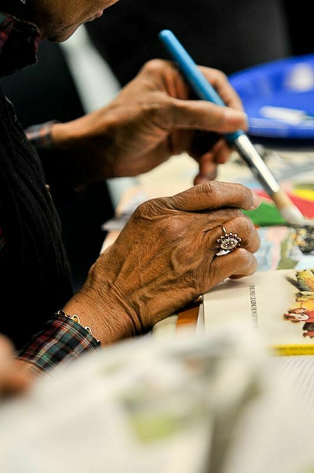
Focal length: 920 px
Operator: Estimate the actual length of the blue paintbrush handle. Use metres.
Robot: 0.126 metres
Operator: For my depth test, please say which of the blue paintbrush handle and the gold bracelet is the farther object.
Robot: The blue paintbrush handle
